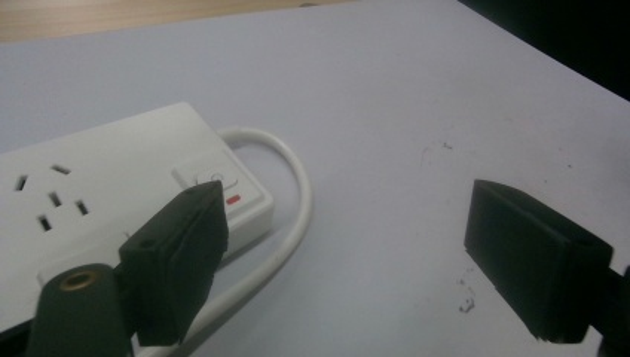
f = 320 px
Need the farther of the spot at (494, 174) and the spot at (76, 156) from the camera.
Between the spot at (494, 174) and the spot at (76, 156), the object deeper in the scene is the spot at (494, 174).
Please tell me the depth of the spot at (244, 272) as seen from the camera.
Measured from the camera, the spot at (244, 272) is 156 mm away.
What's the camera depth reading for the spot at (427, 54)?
From the look of it, the spot at (427, 54) is 356 mm from the camera.
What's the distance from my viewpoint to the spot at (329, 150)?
Seen from the camera, the spot at (329, 150) lies at a depth of 223 mm.
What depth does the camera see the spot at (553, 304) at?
The z-distance from the camera to the spot at (553, 304) is 67 mm.
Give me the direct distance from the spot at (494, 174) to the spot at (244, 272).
The vector from the spot at (494, 174) to the spot at (244, 272) has a length of 205 mm.
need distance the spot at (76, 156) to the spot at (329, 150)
The estimated distance from the spot at (329, 150) to the spot at (76, 156) is 142 mm.
